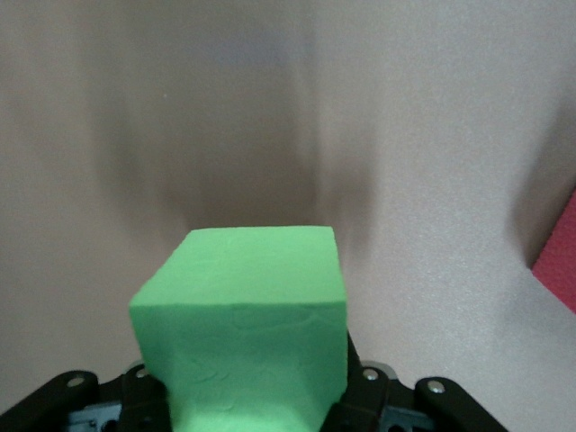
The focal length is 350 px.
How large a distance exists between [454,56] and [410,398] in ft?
0.45

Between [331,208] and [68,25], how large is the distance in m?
0.16

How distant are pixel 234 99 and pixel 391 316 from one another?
14.0 centimetres

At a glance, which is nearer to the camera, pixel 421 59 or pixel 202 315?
pixel 202 315

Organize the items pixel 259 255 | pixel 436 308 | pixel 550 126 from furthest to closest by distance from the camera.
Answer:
pixel 436 308 → pixel 550 126 → pixel 259 255

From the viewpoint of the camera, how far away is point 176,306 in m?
0.09

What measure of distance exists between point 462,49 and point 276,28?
0.08 metres

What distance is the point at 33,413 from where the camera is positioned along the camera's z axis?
9.3 cm

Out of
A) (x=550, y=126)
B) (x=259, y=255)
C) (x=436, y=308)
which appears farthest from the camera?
(x=436, y=308)

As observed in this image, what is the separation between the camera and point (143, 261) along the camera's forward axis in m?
0.21

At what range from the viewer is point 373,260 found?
0.599 ft

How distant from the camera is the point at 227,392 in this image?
0.10 metres

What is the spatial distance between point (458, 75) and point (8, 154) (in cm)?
24.7

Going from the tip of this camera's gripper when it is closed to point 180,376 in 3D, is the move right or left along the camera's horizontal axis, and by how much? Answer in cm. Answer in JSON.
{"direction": "left", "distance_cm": 2.2}

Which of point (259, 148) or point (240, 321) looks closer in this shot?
point (240, 321)

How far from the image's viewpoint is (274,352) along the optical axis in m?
0.10

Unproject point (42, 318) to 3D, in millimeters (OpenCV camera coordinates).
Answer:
(-170, 67, 236)

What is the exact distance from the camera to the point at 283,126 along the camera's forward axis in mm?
172

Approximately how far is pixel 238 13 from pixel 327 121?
65mm

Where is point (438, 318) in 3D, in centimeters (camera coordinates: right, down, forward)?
(7.9, 5.2, 18.4)

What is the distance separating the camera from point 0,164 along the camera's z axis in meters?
0.21

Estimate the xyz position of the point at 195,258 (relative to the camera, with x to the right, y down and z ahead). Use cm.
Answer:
(-3.3, 1.3, 12.0)

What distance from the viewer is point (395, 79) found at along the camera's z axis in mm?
157

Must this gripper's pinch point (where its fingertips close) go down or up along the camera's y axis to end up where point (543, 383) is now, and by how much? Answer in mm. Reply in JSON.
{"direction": "down", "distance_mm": 25}

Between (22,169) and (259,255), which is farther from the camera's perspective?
(22,169)

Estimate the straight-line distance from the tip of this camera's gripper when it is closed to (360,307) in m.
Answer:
0.06

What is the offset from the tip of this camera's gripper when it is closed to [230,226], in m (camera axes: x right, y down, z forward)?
(-0.023, -0.059, 0.028)
